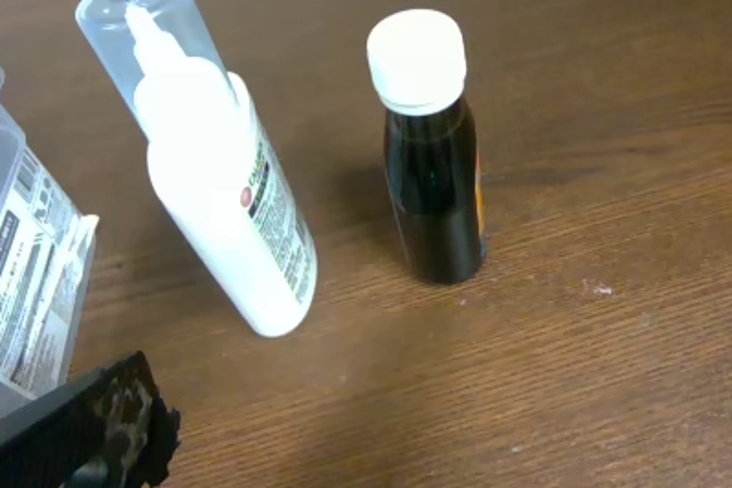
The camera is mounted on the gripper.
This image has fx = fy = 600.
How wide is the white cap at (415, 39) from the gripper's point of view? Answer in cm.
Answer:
approx. 2.9 cm
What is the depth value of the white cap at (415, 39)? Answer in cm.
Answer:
approx. 18.4 cm
